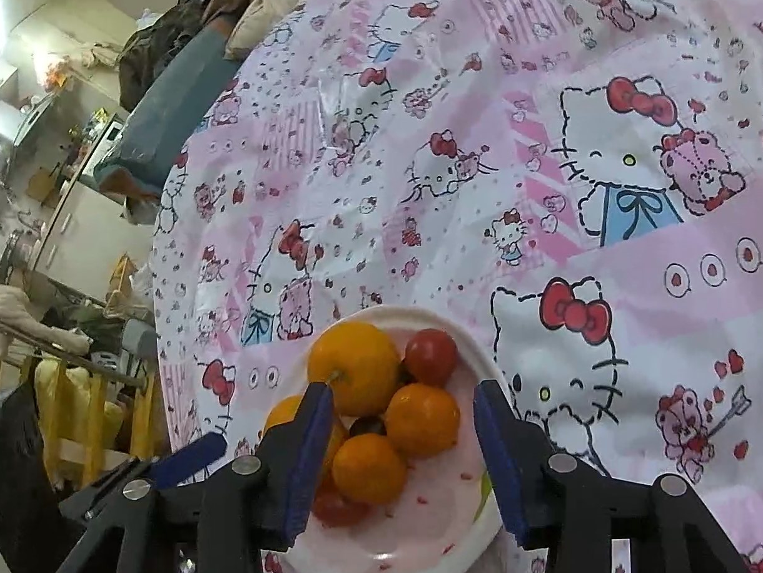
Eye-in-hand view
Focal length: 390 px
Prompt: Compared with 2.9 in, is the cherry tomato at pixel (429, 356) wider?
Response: Nope

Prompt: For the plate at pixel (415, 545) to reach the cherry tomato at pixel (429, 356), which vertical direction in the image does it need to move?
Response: up

